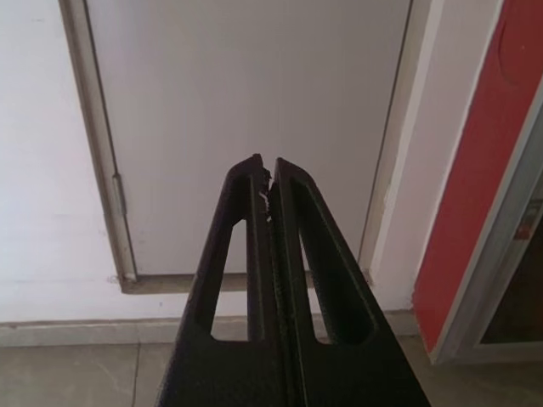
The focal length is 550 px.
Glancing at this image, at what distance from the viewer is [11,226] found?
104.3cm

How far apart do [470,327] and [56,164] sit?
0.81 metres

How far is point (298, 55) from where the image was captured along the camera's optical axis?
89.2 cm

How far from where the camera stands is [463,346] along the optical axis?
1094mm

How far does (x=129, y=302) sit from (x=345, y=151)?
589 mm

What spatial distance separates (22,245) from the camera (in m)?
1.08

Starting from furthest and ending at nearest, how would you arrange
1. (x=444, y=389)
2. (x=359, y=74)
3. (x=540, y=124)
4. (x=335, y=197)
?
(x=444, y=389) > (x=335, y=197) > (x=359, y=74) > (x=540, y=124)

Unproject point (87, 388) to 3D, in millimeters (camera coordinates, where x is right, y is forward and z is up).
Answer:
(-413, 1203, -415)

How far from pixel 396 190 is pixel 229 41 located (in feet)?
1.39

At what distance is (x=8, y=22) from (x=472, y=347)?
99.8 centimetres

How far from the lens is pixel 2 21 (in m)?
0.77

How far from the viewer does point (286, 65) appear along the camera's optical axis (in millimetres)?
902

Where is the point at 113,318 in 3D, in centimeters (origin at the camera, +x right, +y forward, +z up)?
(-37.1, 125.9, -26.6)

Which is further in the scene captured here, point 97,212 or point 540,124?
point 97,212

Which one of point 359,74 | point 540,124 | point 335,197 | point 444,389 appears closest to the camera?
point 540,124

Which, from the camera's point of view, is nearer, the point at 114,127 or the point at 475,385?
the point at 114,127

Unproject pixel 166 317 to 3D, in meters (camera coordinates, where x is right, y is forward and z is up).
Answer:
(-0.246, 1.274, -0.264)

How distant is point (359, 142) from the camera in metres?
1.02

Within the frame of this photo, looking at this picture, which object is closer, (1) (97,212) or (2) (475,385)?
(1) (97,212)

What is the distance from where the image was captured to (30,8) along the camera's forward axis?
0.77 metres

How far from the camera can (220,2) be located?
0.82m

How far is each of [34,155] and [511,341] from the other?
95.3 centimetres

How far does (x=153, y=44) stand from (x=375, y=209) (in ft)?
1.79
